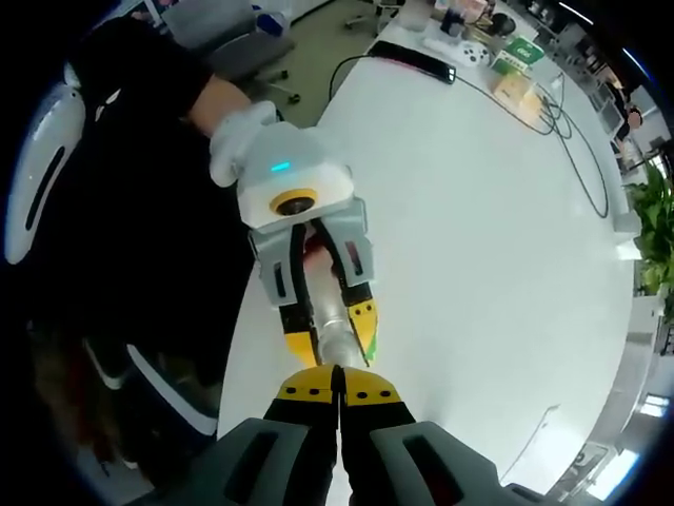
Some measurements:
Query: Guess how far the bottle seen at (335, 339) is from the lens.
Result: 0.163 metres
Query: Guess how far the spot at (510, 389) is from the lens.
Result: 0.230 metres
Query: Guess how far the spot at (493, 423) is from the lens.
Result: 0.223 metres
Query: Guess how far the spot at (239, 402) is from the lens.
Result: 0.207 metres
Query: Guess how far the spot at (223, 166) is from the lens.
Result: 0.104 metres
